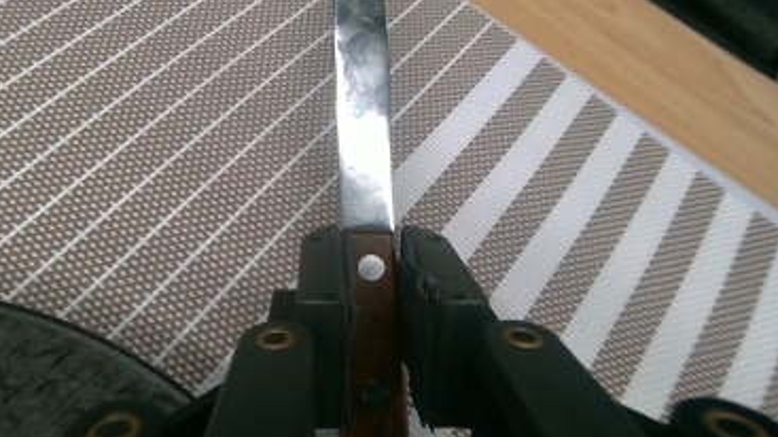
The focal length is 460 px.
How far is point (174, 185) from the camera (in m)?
0.131
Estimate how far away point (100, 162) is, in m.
0.130
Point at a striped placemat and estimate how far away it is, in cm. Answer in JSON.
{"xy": [111, 160], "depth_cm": 13.1}
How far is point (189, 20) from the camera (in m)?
0.152
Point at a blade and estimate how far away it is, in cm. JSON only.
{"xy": [359, 22], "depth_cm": 11.4}
